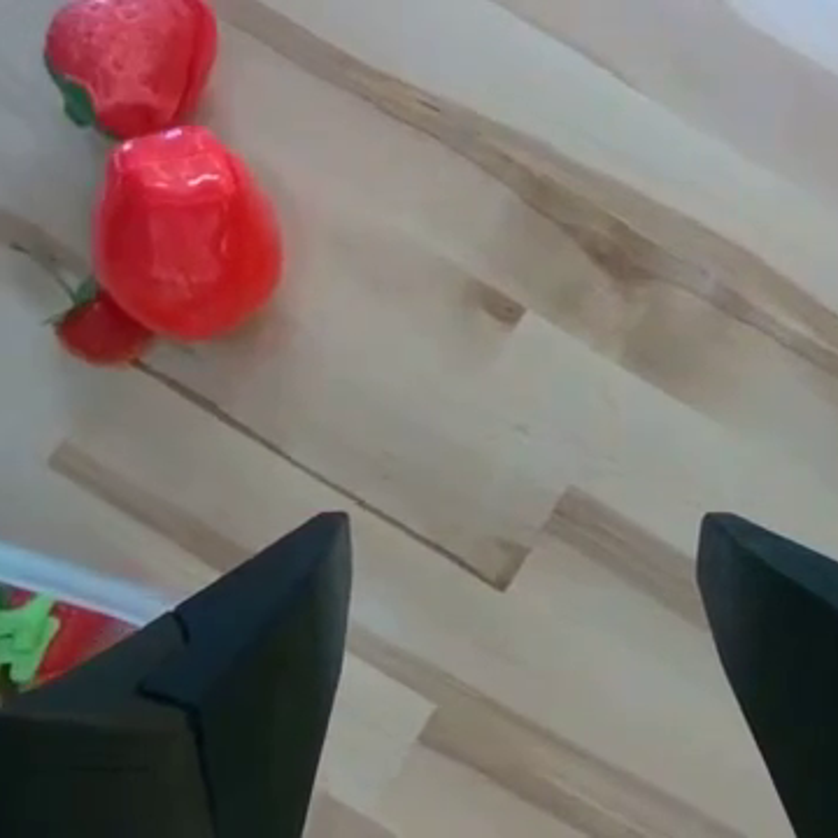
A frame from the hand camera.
Query: If something struck the red strawberry located at (96, 329) on its left as seen in the photo, would the red strawberry located at (96, 329) move toward the edge or the middle of the frame?
Result: the middle
Query: Which side of the glossy red fruit located at (133, 47) would you tap to send it toward the middle of the picture, right or left?
Result: left
